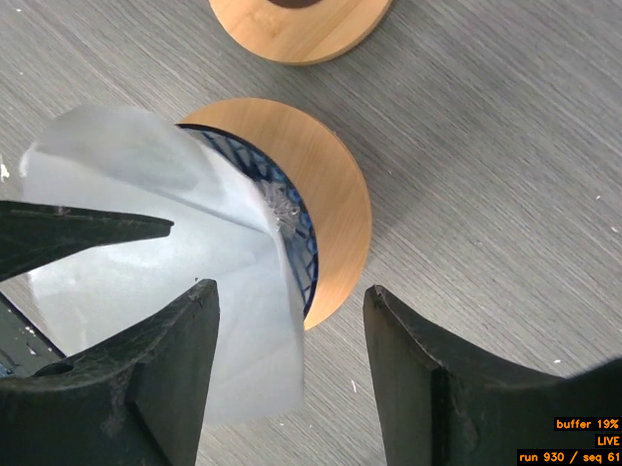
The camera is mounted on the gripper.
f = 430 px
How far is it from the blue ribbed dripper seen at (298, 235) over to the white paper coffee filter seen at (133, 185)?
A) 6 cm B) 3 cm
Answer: A
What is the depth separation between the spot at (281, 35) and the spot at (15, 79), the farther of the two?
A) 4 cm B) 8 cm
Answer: B
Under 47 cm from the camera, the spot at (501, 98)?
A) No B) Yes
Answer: B
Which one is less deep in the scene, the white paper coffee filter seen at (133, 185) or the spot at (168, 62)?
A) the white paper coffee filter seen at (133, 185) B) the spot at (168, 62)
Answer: A
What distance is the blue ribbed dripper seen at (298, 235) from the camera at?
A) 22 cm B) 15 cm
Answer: B
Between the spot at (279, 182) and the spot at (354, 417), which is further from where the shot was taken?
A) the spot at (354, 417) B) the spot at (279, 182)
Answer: A
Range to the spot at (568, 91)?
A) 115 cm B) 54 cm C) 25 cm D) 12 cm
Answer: C
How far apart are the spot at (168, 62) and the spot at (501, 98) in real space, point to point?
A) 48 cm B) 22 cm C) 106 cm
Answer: B
